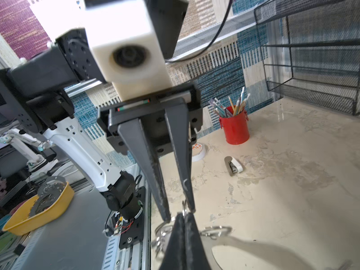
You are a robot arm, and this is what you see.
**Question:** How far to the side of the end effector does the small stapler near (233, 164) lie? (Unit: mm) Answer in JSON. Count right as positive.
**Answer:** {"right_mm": 154}

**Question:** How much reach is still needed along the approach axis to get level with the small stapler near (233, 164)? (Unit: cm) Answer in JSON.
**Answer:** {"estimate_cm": 32.9}

